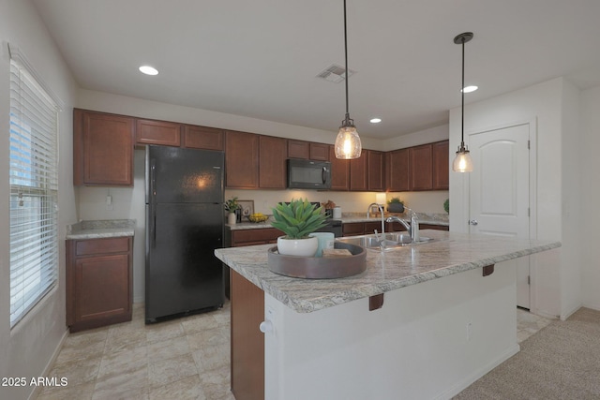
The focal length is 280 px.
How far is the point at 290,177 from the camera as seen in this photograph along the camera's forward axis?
13.1 feet

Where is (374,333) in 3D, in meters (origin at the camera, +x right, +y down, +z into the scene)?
(0.37, 0.66, 1.39)

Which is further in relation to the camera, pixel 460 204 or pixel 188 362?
pixel 460 204

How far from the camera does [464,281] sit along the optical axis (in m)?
1.81

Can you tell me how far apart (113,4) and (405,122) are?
369 centimetres

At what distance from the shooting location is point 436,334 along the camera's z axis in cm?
166

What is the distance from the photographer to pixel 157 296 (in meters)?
2.80

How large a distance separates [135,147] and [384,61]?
9.01 ft

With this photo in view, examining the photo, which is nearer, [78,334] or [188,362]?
[188,362]

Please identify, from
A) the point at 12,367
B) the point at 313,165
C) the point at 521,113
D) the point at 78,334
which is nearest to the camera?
the point at 12,367

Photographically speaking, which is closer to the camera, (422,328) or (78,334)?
(422,328)

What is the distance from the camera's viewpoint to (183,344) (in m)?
2.39

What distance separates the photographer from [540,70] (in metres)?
2.59

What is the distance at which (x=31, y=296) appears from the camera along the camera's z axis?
1774mm

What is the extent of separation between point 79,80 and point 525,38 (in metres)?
3.90

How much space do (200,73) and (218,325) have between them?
2415mm

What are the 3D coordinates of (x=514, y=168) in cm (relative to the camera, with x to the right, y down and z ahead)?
(234, -35, 308)

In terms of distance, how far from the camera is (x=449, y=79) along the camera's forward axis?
2.74 metres

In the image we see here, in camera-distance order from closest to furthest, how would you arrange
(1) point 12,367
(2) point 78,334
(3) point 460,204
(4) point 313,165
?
(1) point 12,367 → (2) point 78,334 → (3) point 460,204 → (4) point 313,165

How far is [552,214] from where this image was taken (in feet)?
9.17

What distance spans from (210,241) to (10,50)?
2102 mm

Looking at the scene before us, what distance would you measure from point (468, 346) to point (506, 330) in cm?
55

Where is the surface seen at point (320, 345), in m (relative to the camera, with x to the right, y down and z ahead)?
(0.09, 0.62, 1.21)
